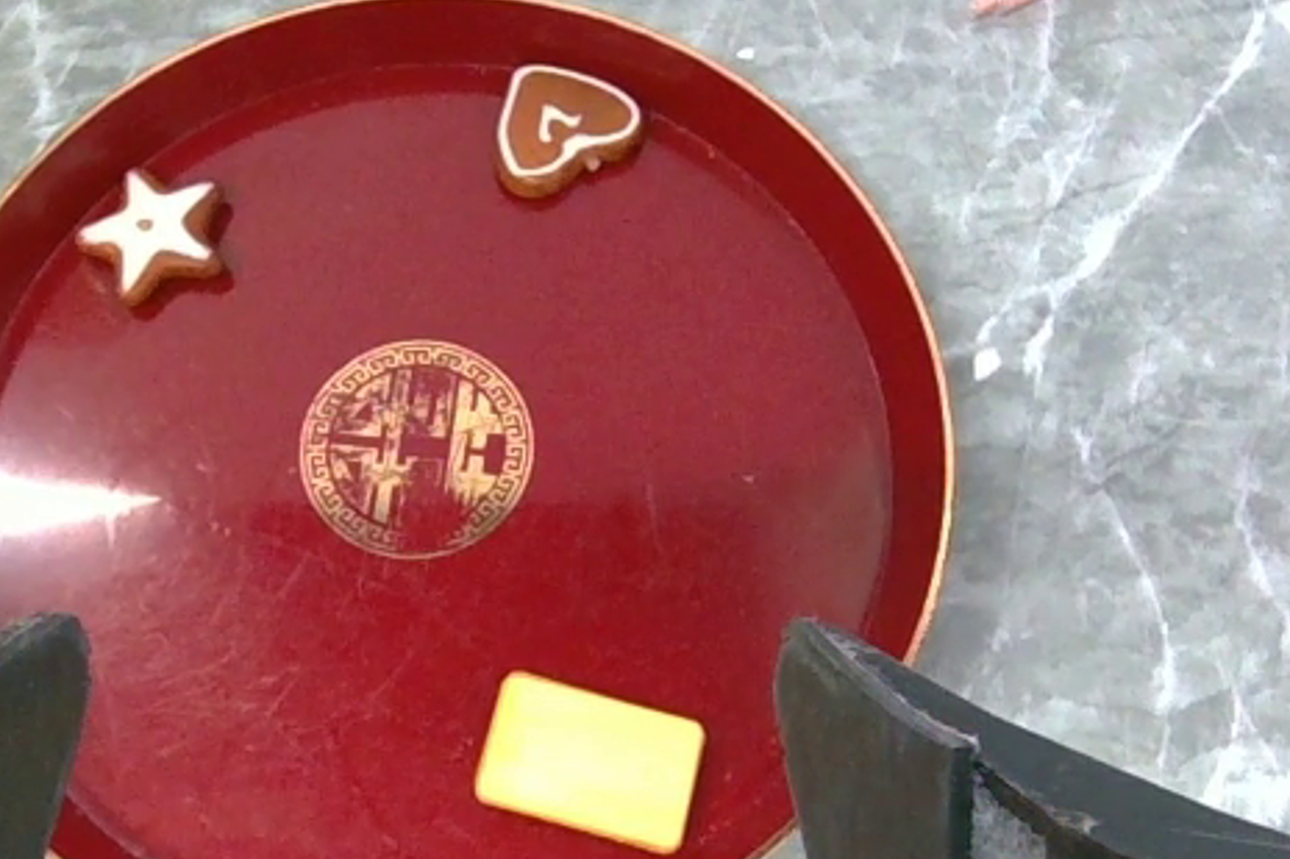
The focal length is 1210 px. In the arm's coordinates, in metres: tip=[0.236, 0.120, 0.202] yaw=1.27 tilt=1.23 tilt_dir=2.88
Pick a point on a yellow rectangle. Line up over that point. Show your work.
Yellow rectangle: pixel (588, 765)
Where the gripper would land: (520, 803)
Error right in the image ≈ 0.018 m
Error up in the image ≈ 0.010 m
Image right, in the arm's axes = (cos(yaw), sin(yaw)) = (cos(1.27), sin(1.27)) = (0.296, 0.955)
Image up, in the arm's axes = (-sin(yaw), cos(yaw)) = (-0.955, 0.296)
Move = error right * image right + error up * image up = 0.018 * (0.296, 0.955) + 0.010 * (-0.955, 0.296) = (-0.004, 0.020) m
Target = tip + move = (0.236, 0.120) + (-0.004, 0.020) = (0.232, 0.140) m
Distance to move = sqrt((-0.004)^2 + 0.020^2) = 0.02040 m
Lined up before moving (within 0.02 m)? 0.02040 >= 0.02, so no
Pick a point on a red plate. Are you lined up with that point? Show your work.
Red plate: pixel (646, 340)
Where the gripper would land: (520, 803)
Error right in the image ≈ 0.040 m
Error up in the image ≈ 0.139 m
Image right, in the arm's axes = (cos(yaw), sin(yaw)) = (cos(1.27), sin(1.27)) = (0.296, 0.955)
Image up, in the arm's axes = (-sin(yaw), cos(yaw)) = (-0.955, 0.296)
Move = error right * image right + error up * image up = 0.040 * (0.296, 0.955) + 0.139 * (-0.955, 0.296) = (-0.121, 0.079) m
Target = tip + move = (0.236, 0.120) + (-0.121, 0.079) = (0.115, 0.199) m
Distance to move = sqrt((-0.121)^2 + 0.079^2) = 0.145 m
Lined up (within 0.02 m)? 0.145 >= 0.02, so no
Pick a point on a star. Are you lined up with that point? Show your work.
Star: pixel (145, 237)
Where the gripper would land: (520, 803)
Error right in the image ≈ -0.117 m
Error up in the image ≈ 0.174 m
Image right, in the arm's axes = (cos(yaw), sin(yaw)) = (cos(1.27), sin(1.27)) = (0.296, 0.955)
Image up, in the arm's axes = (-sin(yaw), cos(yaw)) = (-0.955, 0.296)
Move = error right * image right + error up * image up = -0.117 * (0.296, 0.955) + 0.174 * (-0.955, 0.296) = (-0.201, -0.060) m
Target = tip + move = (0.236, 0.120) + (-0.201, -0.060) = (0.035, 0.060) m
Distance to move = sqrt((-0.201)^2 + (-0.060)^2) = 0.210 m
Lined up (within 0.02 m)? 0.210 >= 0.02, so no
